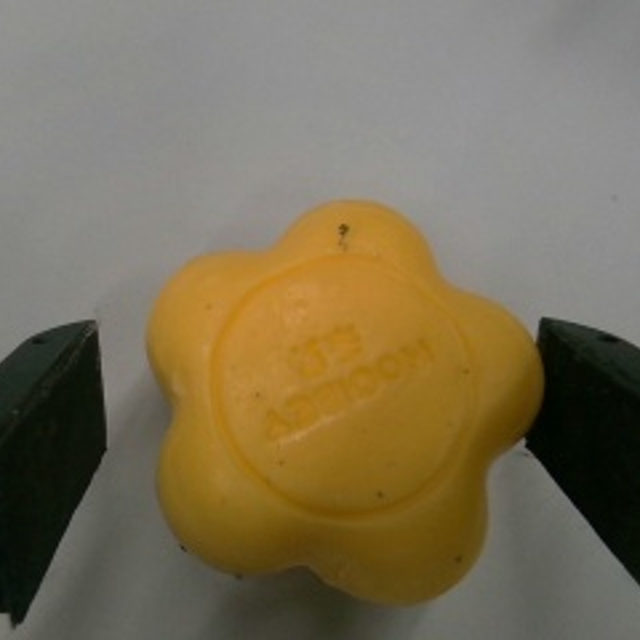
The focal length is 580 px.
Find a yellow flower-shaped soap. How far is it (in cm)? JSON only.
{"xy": [342, 401], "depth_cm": 8.4}
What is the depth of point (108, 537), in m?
0.113
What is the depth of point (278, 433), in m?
0.083
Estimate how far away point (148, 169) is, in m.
0.135
